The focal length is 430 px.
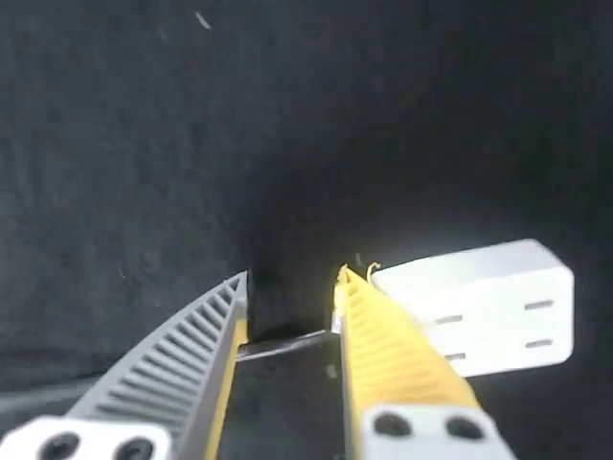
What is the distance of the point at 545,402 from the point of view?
148mm

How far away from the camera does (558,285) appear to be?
0.11 m

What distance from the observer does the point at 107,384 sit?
3.26 inches

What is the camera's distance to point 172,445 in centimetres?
7.0

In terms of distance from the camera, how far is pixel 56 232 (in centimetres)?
12.6

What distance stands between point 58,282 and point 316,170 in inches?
3.30

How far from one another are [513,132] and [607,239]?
0.04 meters

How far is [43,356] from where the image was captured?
0.14 meters

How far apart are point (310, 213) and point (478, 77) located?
56 mm

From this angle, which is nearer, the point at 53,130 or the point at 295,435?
the point at 53,130

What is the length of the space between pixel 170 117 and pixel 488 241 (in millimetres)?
96

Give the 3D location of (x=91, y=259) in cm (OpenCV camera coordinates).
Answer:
(-6.0, 1.1, 12.9)

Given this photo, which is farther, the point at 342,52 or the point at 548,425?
the point at 548,425

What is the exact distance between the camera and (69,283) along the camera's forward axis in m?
0.13

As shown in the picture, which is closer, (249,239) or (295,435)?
(249,239)

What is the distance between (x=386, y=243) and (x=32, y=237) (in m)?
0.10

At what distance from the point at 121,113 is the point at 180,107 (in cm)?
1.6

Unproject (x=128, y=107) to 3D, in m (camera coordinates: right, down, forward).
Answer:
(-0.043, -0.030, 0.114)

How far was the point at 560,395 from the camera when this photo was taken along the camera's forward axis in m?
0.15

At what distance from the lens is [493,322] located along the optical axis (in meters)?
0.12

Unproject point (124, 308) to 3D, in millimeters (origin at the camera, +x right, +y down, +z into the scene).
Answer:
(-53, 26, 134)
